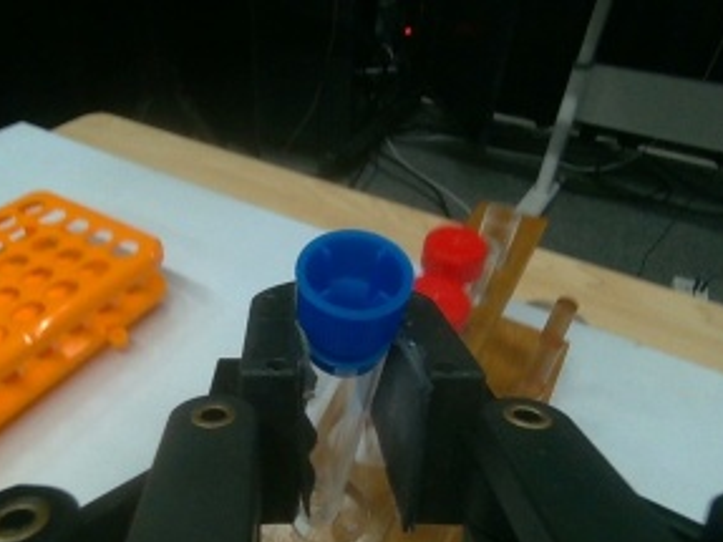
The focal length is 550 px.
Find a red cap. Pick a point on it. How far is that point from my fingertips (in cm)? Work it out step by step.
Where the fingertips would meet: at (327, 333), depth ≈ 11.2 cm
Red cap: at (452, 248), depth ≈ 18.0 cm
Forward = object depth - fingertip depth = 18.0 - 11.2 = 6.8 cm
Right of the fingertips ≈ 4.6 cm
Down from the fingertips ≈ -2.4 cm
Total distance = sqrt(forward^2 + right^2 + down^2) = sqrt(6.8^2 + 4.6^2 + (-2.4)^2) = 8.6 cm
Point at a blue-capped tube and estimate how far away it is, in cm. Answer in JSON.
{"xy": [353, 268], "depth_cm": 7.0}
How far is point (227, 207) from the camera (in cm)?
44.9
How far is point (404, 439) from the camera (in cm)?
8.2
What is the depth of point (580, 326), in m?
0.338
